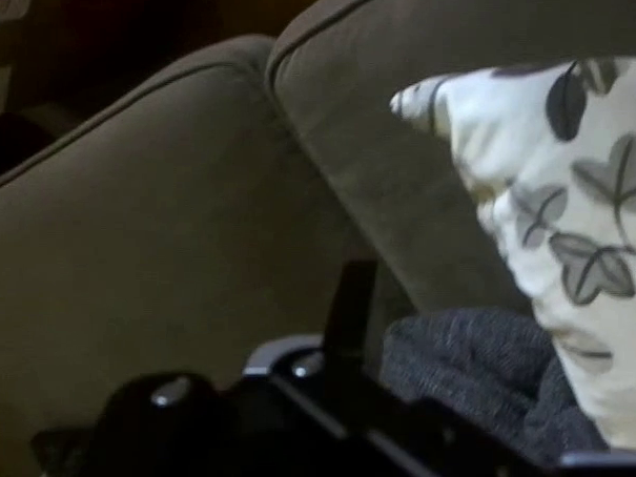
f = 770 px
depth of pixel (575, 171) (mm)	336
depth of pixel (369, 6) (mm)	583
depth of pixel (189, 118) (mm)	698
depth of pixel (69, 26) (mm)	990
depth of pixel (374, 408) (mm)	102
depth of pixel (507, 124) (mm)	355
